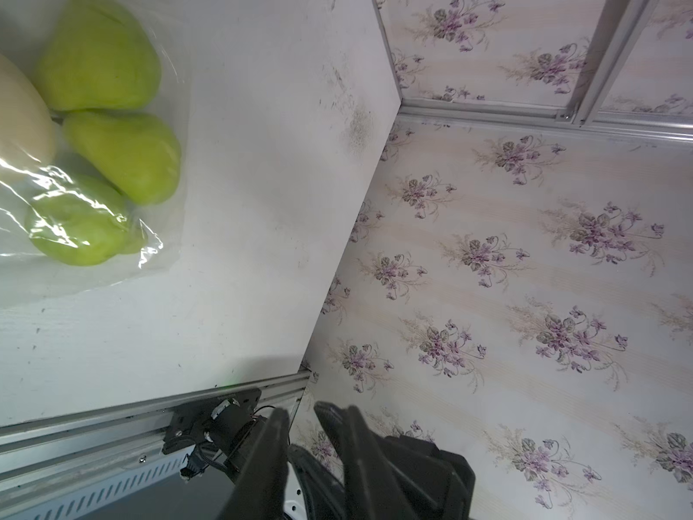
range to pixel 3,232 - 8.0 inches
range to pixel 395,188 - 32.4 inches
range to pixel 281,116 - 16.6 inches
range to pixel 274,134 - 16.5 inches
